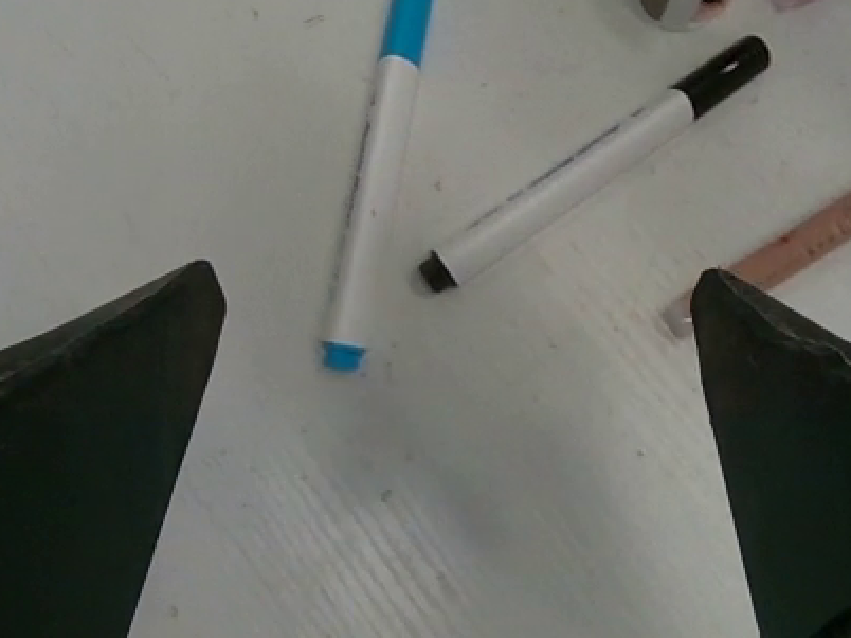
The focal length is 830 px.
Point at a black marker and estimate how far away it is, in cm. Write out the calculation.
Pixel: (595, 164)
Opposite edges: (427, 283), (766, 47)
Size in pixels = sqrt((766 - 427)^2 + (283 - 47)^2) = 413 px
Actual size ≈ 12.2 cm
Distance from the camera = focal length * actual size / size in pixels = 830 * 12.2 / 413 = 24.5 cm
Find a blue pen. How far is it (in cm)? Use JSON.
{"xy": [373, 185], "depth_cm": 24.4}
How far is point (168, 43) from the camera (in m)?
0.262
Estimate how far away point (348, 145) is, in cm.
25.4
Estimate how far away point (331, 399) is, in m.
0.238
